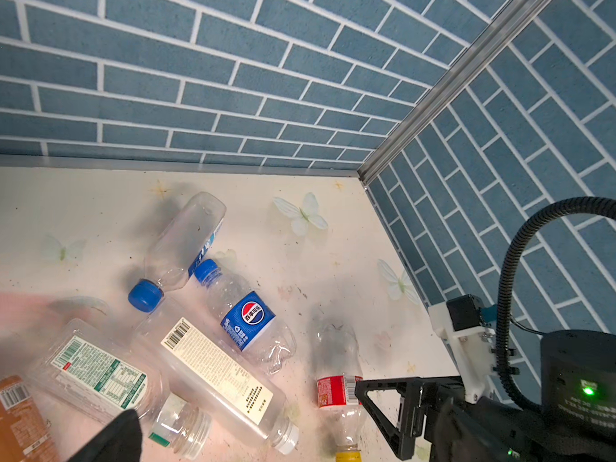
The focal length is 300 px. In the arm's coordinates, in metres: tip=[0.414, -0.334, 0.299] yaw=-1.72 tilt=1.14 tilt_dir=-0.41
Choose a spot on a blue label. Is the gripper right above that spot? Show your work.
Blue label: at (249, 315)
Spot straight below the gripper: (144, 457)
Gap right in the image ~ 0.078 m
Gap up in the image ~ 0.132 m
Image right, in the arm's axes = (cos(yaw), sin(yaw)) = (cos(-1.72), sin(-1.72)) = (-0.149, -0.989)
Image up, in the arm's axes = (-sin(yaw), cos(yaw)) = (0.989, -0.149)
Move = gap right * image right + gap up * image up = 0.078 * (-0.149, -0.989) + 0.132 * (0.989, -0.149) = (0.119, -0.097) m
Target = tip + move = (0.414, -0.334) + (0.119, -0.097) = (0.533, -0.431) m
Length of the move = sqrt(0.119**2 + (-0.097)**2) = 0.154 m
Lined up (within 0.02 m)? 0.154 >= 0.02, so no
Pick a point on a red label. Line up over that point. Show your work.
Red label: at (336, 388)
Spot straight below the gripper: (144, 457)
Gap right in the image ~ 0.200 m
Gap up in the image ~ 0.067 m
Image right, in the arm's axes = (cos(yaw), sin(yaw)) = (cos(-1.72), sin(-1.72)) = (-0.149, -0.989)
Image up, in the arm's axes = (-sin(yaw), cos(yaw)) = (0.989, -0.149)
Move = gap right * image right + gap up * image up = 0.200 * (-0.149, -0.989) + 0.067 * (0.989, -0.149) = (0.036, -0.208) m
Target = tip + move = (0.414, -0.334) + (0.036, -0.208) = (0.450, -0.542) m
Length of the move = sqrt(0.036**2 + (-0.208)**2) = 0.211 m
Lined up before moving (within 0.02 m)? 0.211 >= 0.02, so no
